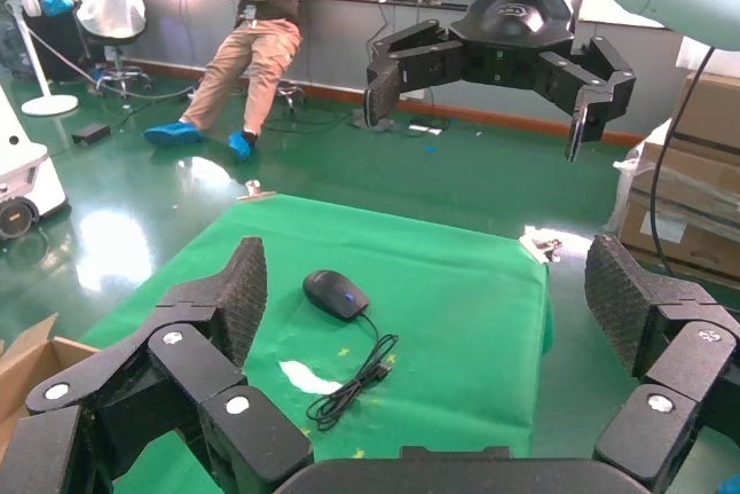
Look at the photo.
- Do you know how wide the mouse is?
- 56 millimetres.
